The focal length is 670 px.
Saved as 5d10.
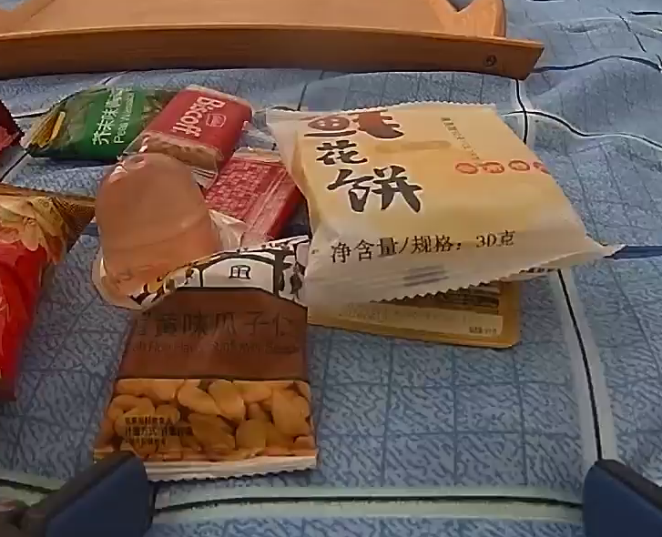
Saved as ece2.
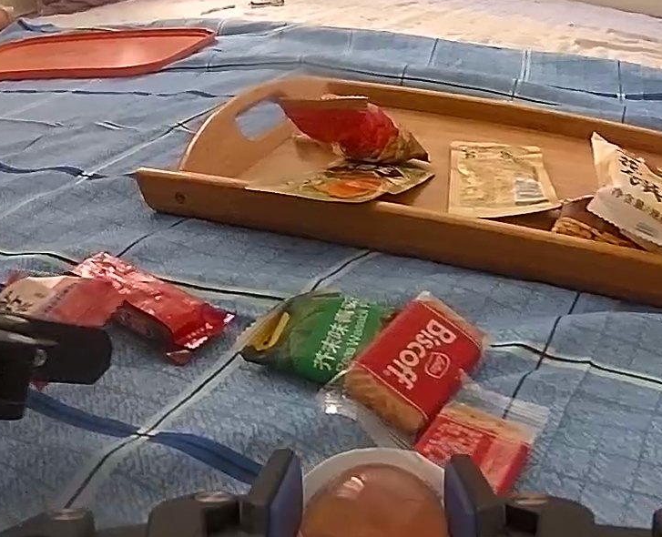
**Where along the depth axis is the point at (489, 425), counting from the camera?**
Approximately 22.6 cm.

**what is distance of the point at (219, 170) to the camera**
The depth is 41.4 cm.

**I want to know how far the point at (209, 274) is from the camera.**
It's about 32.1 cm away.

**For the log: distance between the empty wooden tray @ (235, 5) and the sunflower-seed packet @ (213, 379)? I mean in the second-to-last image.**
About 36.4 cm apart.

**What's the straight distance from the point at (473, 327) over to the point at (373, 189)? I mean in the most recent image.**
The distance is about 12.2 cm.

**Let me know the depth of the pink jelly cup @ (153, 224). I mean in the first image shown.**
19.4 cm or so.

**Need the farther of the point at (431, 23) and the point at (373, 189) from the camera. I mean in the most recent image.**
Probably the point at (431, 23).

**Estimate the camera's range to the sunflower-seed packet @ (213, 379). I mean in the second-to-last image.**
The depth is 16.1 cm.

